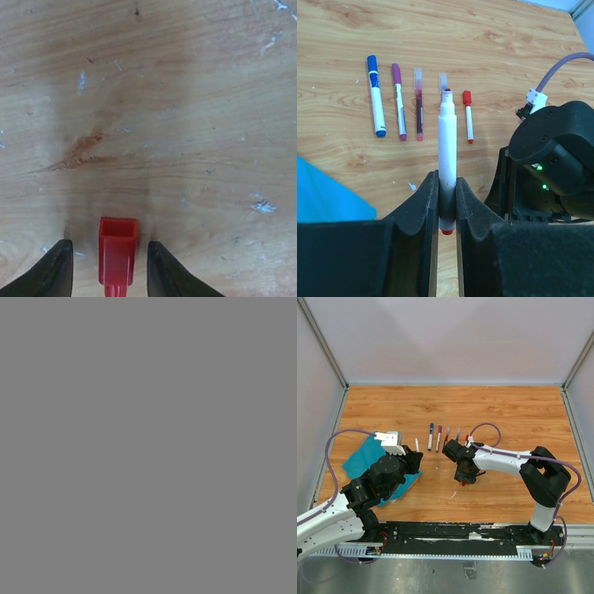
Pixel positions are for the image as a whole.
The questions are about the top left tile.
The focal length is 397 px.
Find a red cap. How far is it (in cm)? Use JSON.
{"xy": [117, 258], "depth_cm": 14.1}
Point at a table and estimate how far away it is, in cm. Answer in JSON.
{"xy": [248, 78], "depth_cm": 11.3}
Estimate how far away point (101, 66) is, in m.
0.114
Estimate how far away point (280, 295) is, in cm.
16.0
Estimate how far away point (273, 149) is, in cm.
12.5
